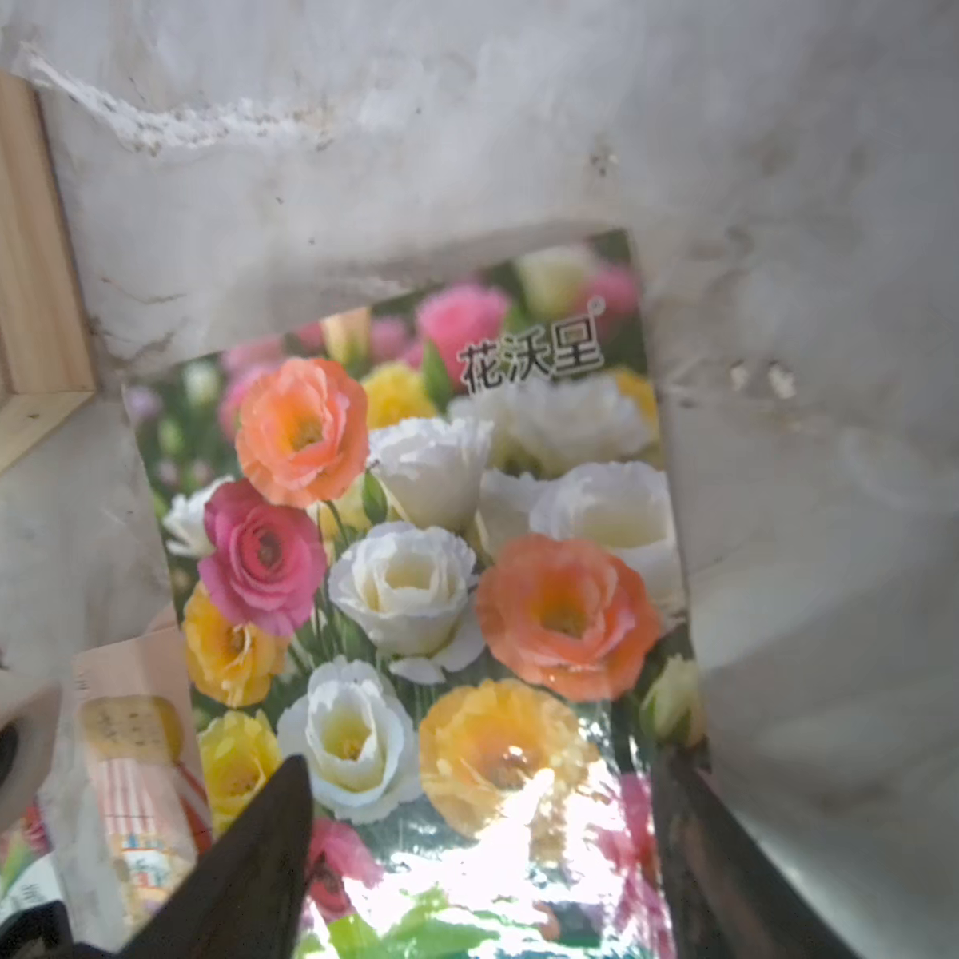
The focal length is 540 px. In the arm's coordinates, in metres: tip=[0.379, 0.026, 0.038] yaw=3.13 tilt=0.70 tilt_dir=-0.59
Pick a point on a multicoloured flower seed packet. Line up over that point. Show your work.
Multicoloured flower seed packet: at (405, 467)
Going straight down, the gripper lands at: (506, 762)
Gap right in the picture: about -0.024 m
Gap up in the picture: about 0.051 m
Picture right, in the arm's axes = (cos(yaw), sin(yaw)) = (cos(3.13), sin(3.13)) = (-1.000, 0.012)
Picture up, in the arm's axes = (-sin(yaw), cos(yaw)) = (-0.012, -1.000)
Move = gap right * picture right + gap up * picture up = -0.024 * (-1.000, 0.012) + 0.051 * (-0.012, -1.000) = (0.023, -0.051) m
Goal = tip + move = (0.379, 0.026) + (0.023, -0.051) = (0.402, -0.025) m
Distance to move = sqrt(0.023^2 + (-0.051)^2) = 0.056 m
Already lined up (within 0.02 m)? 0.056 >= 0.02, so no
